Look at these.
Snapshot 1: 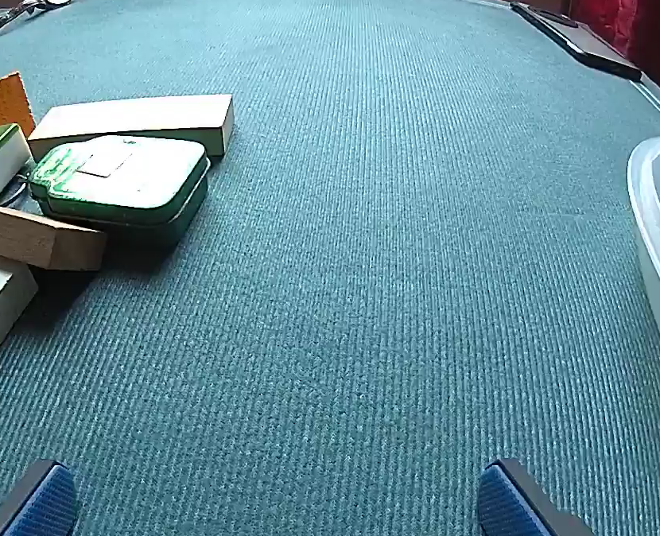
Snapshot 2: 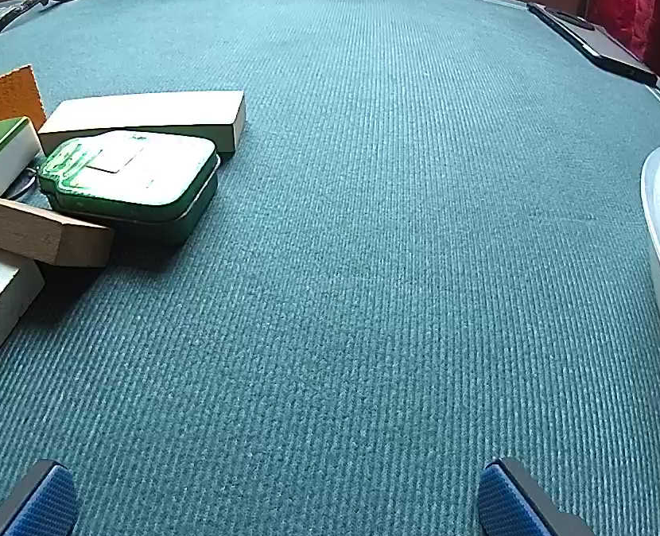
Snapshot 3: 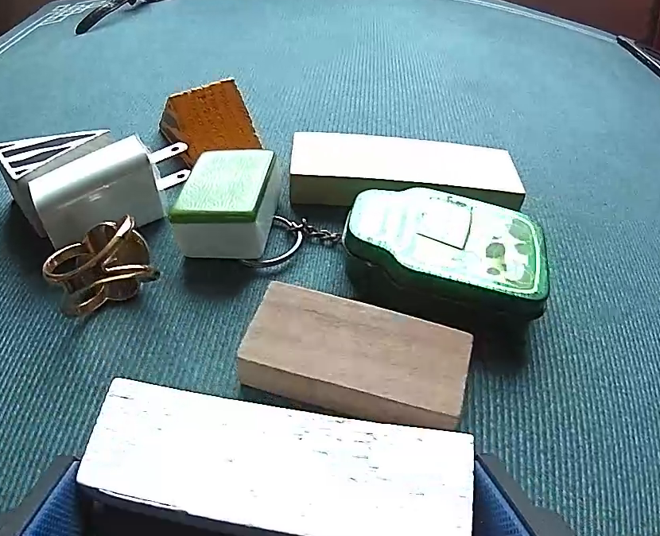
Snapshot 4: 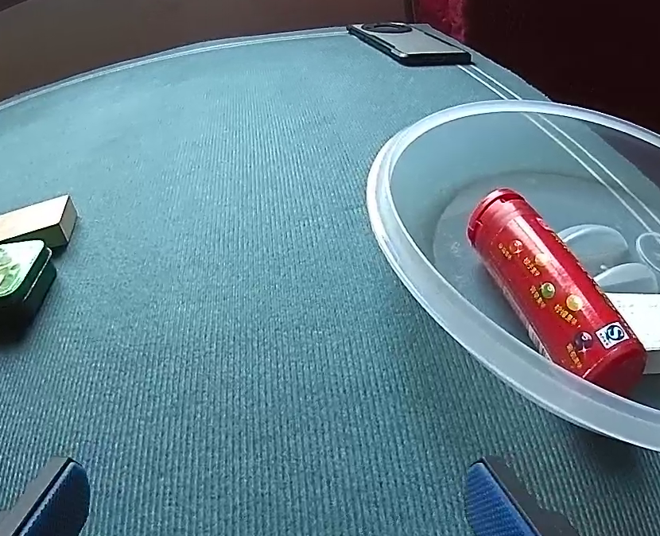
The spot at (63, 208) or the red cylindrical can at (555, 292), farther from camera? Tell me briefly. Farther: the spot at (63, 208)
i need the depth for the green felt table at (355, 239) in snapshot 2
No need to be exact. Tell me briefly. 17 centimeters from the camera.
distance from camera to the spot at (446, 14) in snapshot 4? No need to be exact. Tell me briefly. Roughly 54 centimeters from the viewpoint.
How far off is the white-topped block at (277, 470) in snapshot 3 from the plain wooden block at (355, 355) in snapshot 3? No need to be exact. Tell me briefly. ~4 centimeters
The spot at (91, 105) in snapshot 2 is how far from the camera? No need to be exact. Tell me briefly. Roughly 20 centimeters.
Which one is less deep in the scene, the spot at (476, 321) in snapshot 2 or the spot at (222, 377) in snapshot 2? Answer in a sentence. It's the spot at (222, 377) in snapshot 2.
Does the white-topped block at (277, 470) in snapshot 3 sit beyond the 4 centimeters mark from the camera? yes
